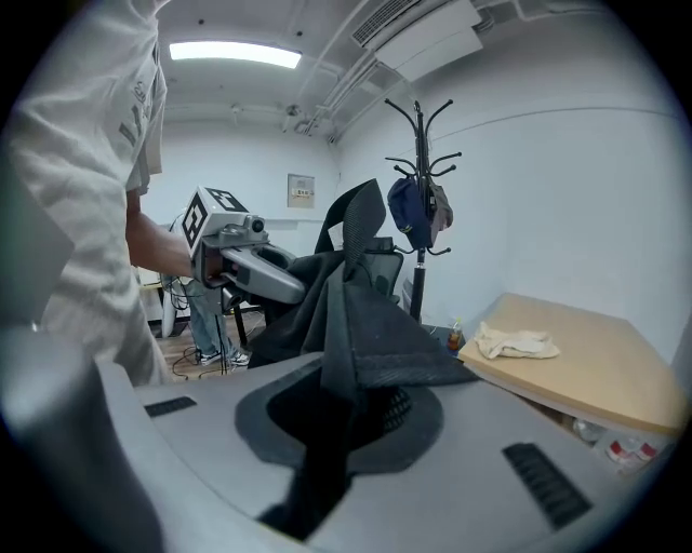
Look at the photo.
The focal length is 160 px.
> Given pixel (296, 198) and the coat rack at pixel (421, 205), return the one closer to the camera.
The coat rack at pixel (421, 205)
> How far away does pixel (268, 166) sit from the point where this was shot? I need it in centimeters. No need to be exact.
216cm
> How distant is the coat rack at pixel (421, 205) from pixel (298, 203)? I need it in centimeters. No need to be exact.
237cm
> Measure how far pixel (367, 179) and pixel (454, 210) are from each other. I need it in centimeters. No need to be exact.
133cm
